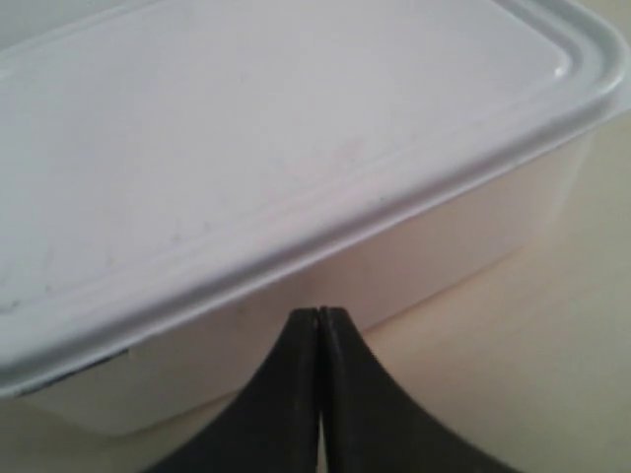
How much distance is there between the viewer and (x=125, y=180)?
0.120 m

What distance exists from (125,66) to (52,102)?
2.4 cm

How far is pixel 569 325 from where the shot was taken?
147 millimetres

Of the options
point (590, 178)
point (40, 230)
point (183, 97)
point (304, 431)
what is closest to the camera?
point (304, 431)

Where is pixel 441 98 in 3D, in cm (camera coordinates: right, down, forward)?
(3.3, -3.0, 12.7)

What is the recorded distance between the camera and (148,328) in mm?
96

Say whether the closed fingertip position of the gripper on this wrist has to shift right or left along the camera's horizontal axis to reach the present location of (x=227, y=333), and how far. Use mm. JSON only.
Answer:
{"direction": "left", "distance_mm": 23}

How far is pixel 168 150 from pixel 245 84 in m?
0.031

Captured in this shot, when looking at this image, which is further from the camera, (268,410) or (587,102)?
(587,102)

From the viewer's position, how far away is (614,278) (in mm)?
154

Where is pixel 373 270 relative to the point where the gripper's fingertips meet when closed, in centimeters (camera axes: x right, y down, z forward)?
(1.4, -1.8, 0.4)

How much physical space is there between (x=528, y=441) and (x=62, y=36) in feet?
0.636

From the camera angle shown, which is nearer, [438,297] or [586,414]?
[586,414]

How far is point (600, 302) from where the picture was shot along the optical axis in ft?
0.492

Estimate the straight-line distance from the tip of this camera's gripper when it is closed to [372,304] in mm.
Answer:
26

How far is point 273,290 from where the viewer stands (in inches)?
4.39

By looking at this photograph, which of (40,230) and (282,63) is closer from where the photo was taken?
(40,230)

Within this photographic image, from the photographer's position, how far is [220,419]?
0.071 m

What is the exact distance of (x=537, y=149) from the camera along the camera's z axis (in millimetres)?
117

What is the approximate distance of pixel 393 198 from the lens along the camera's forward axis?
108mm

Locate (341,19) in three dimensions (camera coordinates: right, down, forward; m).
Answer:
(0.009, -0.063, 0.157)

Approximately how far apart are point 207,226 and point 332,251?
0.028 meters

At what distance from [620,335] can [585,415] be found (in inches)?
1.10

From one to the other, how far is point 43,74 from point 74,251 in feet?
0.266

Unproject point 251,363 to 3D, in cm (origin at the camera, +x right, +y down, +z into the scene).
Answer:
(-1.8, 4.2, 13.9)

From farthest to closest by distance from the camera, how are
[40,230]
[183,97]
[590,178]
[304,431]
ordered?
[590,178], [183,97], [40,230], [304,431]

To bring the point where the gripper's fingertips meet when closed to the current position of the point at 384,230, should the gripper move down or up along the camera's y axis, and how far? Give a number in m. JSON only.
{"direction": "up", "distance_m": 0.028}
